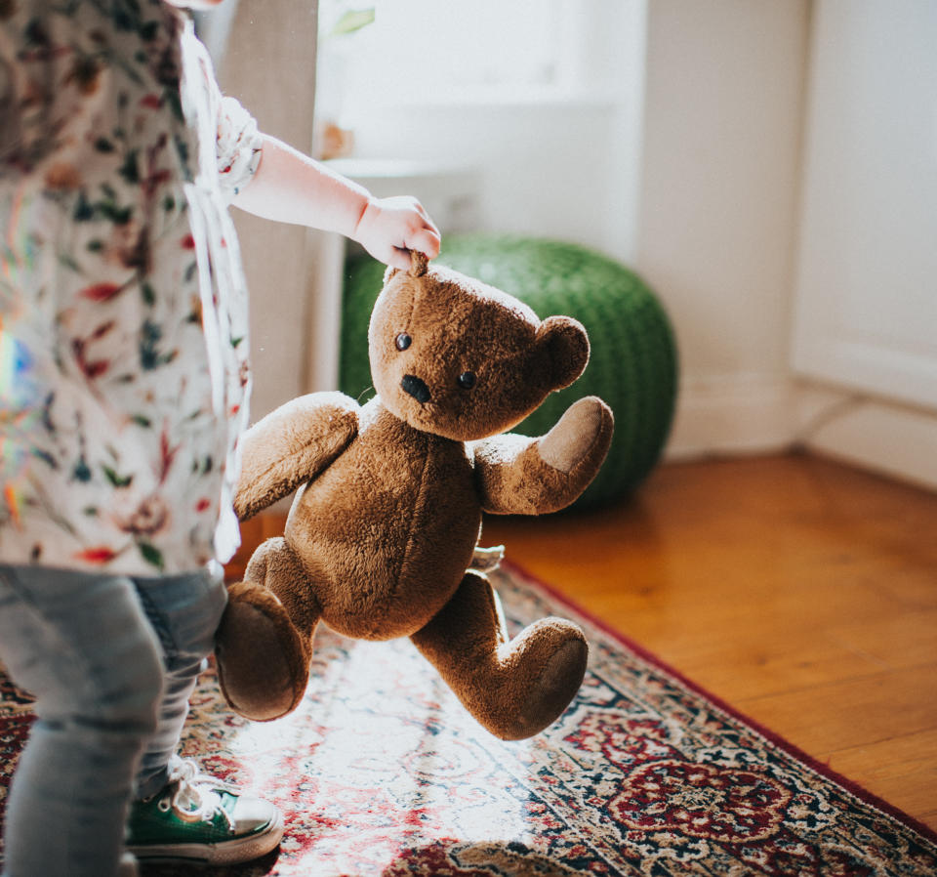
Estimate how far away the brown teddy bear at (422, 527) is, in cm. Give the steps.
Endpoints: (489, 286), (489, 732)
Physical span ≈ 32.1 cm
Apparent span = 732 - 286 = 446 px
Focal length ≈ 1070 px
Depth = focal length × physical span / apparent span = 1070 × 32.1 / 446 = 77.0 cm
